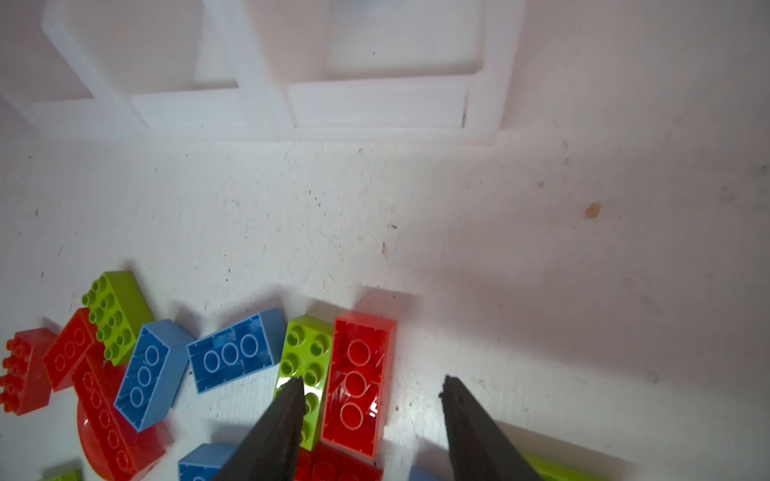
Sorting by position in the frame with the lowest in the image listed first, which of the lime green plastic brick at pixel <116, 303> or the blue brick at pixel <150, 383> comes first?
the blue brick
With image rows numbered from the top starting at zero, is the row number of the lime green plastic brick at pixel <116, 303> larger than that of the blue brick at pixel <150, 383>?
no
